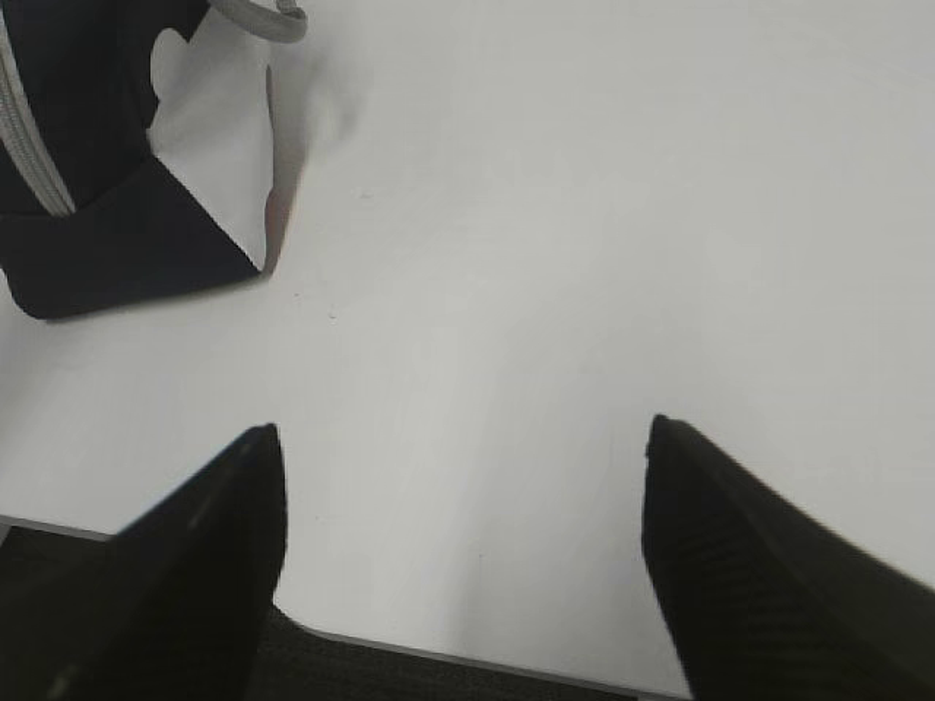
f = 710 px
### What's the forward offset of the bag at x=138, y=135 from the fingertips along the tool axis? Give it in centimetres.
Roughly 26.3 centimetres ahead of the tips.

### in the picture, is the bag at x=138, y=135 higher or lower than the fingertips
The bag at x=138, y=135 is higher in the picture.

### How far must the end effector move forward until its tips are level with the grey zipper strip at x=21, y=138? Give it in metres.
Roughly 0.216 metres ahead of the tips.

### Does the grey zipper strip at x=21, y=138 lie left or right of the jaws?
That's left.

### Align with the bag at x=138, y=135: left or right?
It's left for the bag at x=138, y=135.

